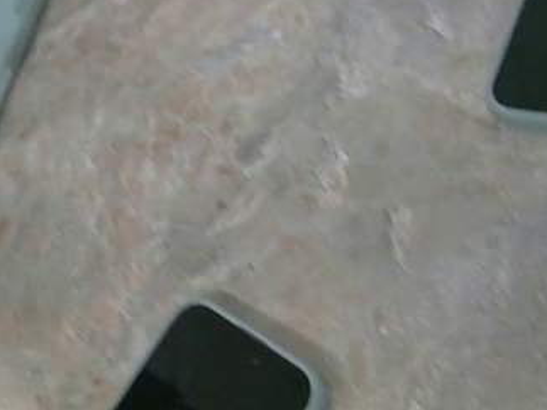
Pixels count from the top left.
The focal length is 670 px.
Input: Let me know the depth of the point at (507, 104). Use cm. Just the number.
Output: 25.1
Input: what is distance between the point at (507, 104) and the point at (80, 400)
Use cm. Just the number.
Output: 20.6
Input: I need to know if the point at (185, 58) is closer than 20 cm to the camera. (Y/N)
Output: N
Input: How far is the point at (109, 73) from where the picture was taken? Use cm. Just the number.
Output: 36.0
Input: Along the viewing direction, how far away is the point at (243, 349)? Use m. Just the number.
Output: 0.244
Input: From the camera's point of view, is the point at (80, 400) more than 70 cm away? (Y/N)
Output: N
